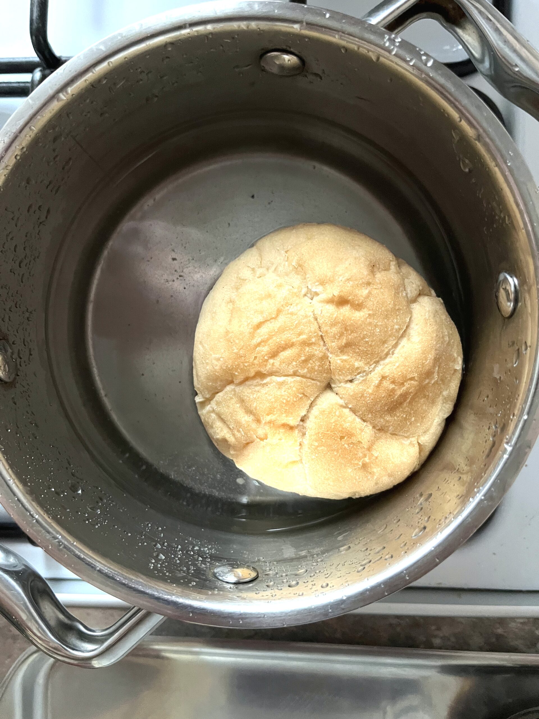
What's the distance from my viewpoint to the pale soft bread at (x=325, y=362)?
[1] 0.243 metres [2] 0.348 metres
1
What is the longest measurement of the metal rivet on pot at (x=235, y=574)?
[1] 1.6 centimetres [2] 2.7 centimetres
1
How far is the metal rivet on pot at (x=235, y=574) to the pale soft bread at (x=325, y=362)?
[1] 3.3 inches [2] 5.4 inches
1
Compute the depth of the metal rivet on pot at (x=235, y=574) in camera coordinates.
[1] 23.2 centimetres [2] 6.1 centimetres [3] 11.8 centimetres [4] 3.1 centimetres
1
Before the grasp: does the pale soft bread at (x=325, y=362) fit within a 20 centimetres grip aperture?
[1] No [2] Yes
2
